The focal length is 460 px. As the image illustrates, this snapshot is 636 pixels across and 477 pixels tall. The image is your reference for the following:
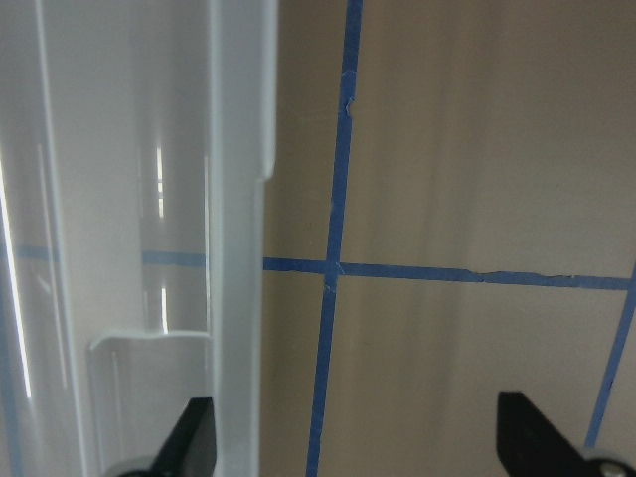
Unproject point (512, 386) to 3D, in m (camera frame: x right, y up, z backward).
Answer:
(0.157, -0.121, -0.378)

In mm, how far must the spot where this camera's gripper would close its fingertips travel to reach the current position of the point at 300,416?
234

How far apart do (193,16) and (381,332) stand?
255 millimetres

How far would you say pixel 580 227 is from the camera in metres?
0.342

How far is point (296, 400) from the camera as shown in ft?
1.215

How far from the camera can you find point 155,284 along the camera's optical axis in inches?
13.20

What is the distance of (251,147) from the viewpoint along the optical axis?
312mm

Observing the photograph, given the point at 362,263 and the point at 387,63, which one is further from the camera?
the point at 362,263

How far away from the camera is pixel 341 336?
356 mm

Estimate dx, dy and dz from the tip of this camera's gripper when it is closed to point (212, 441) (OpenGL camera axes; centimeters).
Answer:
(-4.4, -0.4, 2.0)

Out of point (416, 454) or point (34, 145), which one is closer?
point (34, 145)

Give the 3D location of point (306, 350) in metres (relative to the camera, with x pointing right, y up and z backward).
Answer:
(-0.010, -0.087, -0.358)

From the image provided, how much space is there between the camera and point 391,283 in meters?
0.346

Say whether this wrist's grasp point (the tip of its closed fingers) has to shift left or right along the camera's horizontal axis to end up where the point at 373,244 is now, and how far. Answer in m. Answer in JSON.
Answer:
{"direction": "right", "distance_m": 0.027}

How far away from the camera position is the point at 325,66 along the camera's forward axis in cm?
30.0

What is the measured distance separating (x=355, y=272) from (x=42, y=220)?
221mm

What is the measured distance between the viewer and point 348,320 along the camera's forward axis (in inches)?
13.89

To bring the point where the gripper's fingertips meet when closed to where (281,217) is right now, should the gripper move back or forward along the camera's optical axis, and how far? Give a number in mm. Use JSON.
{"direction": "forward", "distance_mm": 167}

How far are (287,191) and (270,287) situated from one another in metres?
0.073

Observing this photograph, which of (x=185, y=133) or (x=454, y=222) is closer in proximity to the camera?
(x=185, y=133)

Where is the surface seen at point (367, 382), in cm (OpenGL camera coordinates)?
(3.8, -11.5, -36.9)

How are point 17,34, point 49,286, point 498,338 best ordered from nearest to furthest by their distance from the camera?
point 17,34 < point 49,286 < point 498,338

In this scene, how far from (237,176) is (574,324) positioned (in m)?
0.286

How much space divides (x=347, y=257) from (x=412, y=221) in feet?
0.178

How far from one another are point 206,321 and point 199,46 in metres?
0.192

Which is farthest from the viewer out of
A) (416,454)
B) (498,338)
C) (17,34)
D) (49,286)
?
(416,454)

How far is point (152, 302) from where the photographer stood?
33.9 cm
